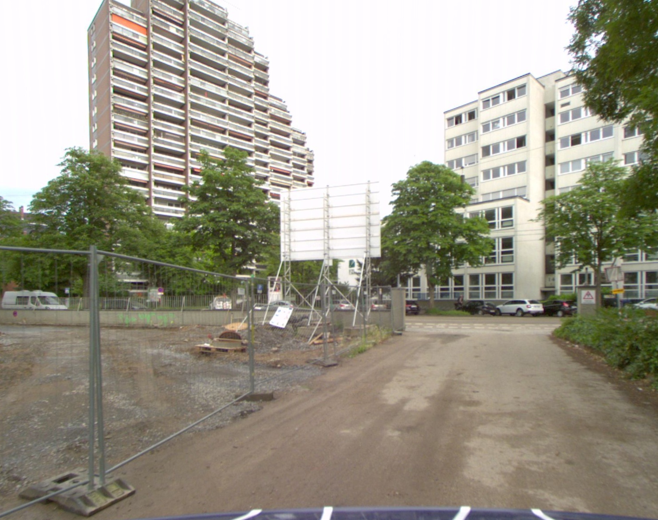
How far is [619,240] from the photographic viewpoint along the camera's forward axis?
106ft

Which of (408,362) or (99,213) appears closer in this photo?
(408,362)

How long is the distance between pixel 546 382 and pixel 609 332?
204 cm

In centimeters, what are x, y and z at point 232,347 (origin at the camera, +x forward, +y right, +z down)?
(1104, -266, 244)

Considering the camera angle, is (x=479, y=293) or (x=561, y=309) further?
(x=479, y=293)

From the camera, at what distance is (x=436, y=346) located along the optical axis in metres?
13.6

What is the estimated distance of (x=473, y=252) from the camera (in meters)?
34.8

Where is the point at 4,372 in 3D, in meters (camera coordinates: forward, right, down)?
(9.86, -8.08, 2.81)

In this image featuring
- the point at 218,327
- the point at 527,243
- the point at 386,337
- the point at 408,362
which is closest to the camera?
the point at 408,362

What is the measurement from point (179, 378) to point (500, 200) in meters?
41.7

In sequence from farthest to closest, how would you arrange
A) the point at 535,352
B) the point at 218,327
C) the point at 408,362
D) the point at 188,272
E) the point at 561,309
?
the point at 188,272 > the point at 561,309 > the point at 218,327 > the point at 535,352 > the point at 408,362

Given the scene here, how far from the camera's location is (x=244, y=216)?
25.8 meters

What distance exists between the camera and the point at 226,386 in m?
8.16

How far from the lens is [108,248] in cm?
3316

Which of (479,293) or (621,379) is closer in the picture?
(621,379)

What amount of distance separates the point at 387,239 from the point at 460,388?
29.4m

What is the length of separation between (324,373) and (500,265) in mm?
38355

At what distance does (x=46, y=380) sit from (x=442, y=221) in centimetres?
3040

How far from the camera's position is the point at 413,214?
3767 centimetres

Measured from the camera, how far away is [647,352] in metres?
6.78

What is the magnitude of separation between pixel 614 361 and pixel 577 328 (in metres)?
5.20

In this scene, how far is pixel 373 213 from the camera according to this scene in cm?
1881

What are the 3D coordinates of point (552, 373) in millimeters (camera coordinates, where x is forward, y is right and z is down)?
(8452, 4771, 2438)
